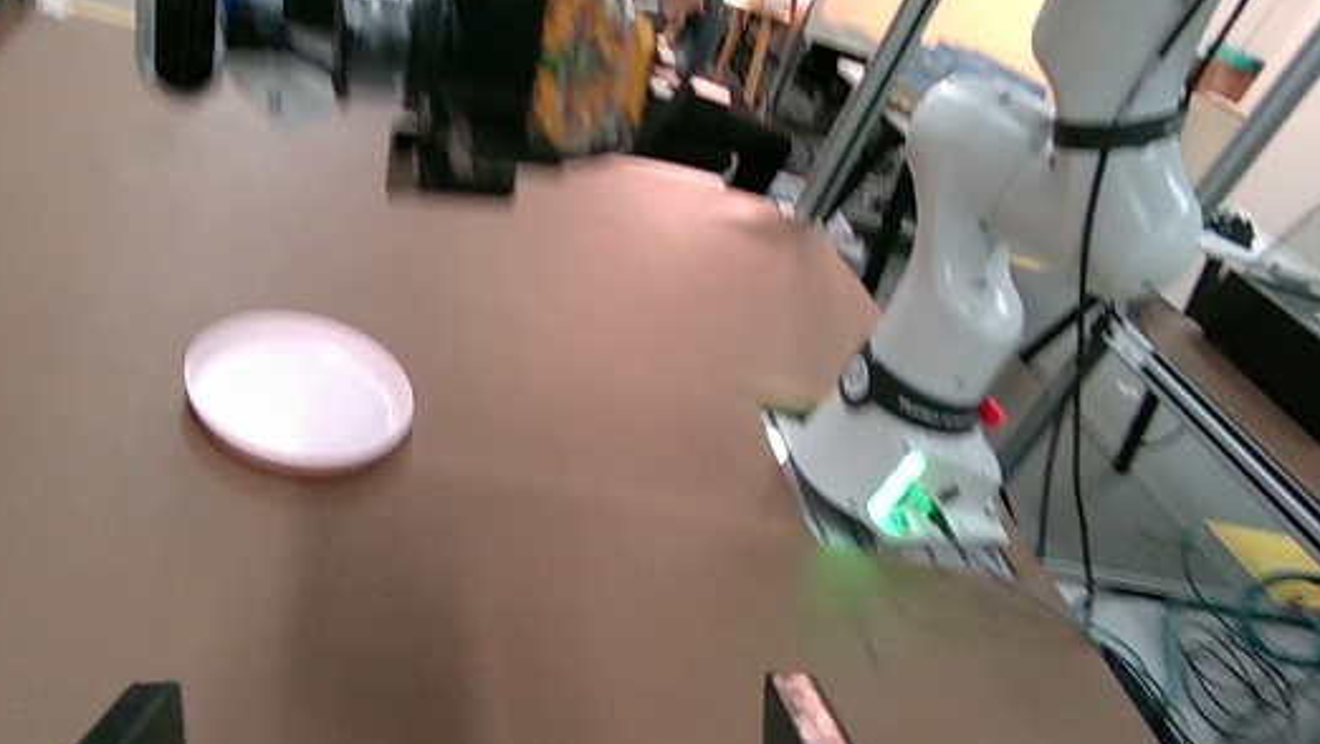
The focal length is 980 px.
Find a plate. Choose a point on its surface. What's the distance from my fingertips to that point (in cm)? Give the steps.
Where the fingertips would meet: pixel (480, 695), depth ~ 16.4 cm
Plate: pixel (299, 390), depth ~ 83.8 cm
Ahead = object depth - fingertip depth = 83.8 - 16.4 = 67.4 cm
Right of the fingertips ~ -19.7 cm
Down from the fingertips ~ -0.6 cm
Distance = sqrt(ahead**2 + right**2 + down**2) = sqrt(67.4**2 + (-19.7)**2 + (-0.6)**2) = 70.2 cm
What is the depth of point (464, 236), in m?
1.198
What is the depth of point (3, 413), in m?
0.721
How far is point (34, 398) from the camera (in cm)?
74.3
